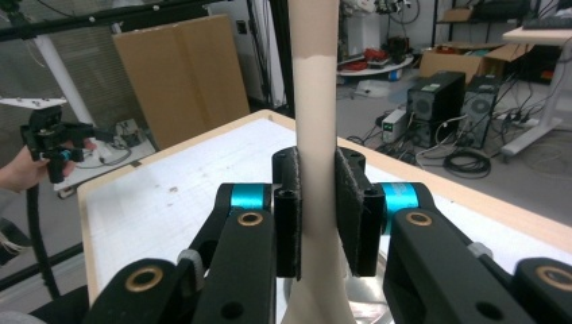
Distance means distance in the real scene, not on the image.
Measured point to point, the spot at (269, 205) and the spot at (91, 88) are 2.73 meters apart.
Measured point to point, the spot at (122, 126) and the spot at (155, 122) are 0.55 meters apart.
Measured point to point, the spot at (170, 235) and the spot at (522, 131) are 2.04 meters apart.
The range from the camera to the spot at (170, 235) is 0.51 meters.
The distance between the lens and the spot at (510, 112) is 1.82 meters.
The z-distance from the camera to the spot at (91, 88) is 2.27 meters.
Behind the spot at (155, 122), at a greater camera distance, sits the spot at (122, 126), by 0.35 meters.
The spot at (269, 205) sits 0.08 meters from the camera.
